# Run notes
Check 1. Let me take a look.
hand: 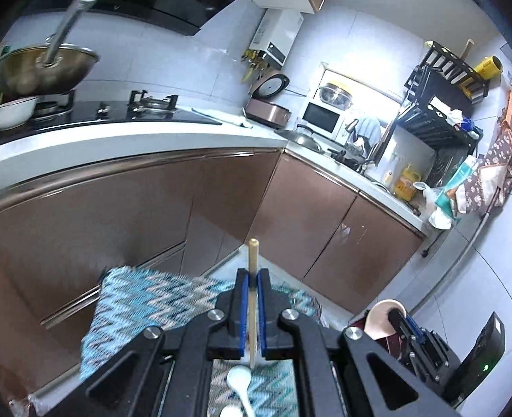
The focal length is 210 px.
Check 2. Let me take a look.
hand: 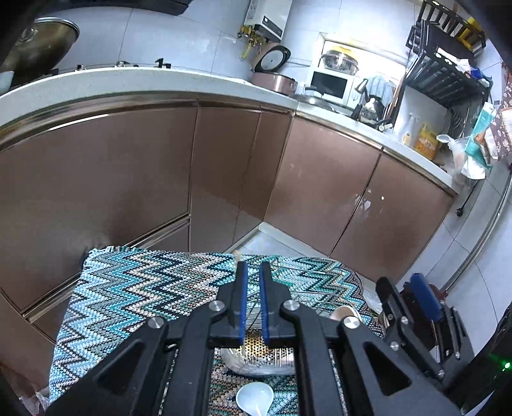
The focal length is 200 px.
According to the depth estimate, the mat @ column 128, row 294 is 26 cm from the camera.
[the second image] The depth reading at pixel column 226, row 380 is 20 cm.
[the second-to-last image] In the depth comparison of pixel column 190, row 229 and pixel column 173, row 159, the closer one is pixel column 173, row 159.
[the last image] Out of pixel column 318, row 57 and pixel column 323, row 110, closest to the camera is pixel column 323, row 110.
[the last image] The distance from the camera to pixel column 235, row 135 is 57 cm.
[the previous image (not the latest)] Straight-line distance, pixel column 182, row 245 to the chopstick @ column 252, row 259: 63 cm.
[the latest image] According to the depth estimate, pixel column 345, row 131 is 74 cm from the camera.
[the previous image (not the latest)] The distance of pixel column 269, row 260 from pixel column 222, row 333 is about 125 cm.
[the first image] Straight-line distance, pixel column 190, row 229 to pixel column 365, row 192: 81 cm.
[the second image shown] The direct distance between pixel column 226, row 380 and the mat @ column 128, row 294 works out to 21 cm.
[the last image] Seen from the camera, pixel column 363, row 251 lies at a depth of 91 cm.
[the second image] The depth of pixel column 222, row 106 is 45 cm.
